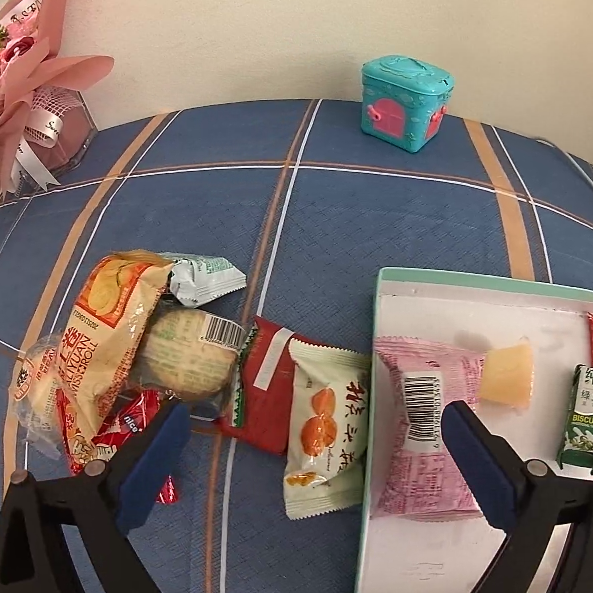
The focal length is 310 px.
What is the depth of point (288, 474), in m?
0.127
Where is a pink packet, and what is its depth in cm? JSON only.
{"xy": [420, 423], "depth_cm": 13.2}
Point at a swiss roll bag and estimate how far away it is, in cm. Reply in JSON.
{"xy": [109, 333], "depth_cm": 12.7}
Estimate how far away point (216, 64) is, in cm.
28.4
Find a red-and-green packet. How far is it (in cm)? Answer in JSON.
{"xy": [259, 383], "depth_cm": 16.3}
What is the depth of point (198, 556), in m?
0.139
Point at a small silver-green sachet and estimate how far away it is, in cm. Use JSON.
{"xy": [204, 278], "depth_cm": 17.9}
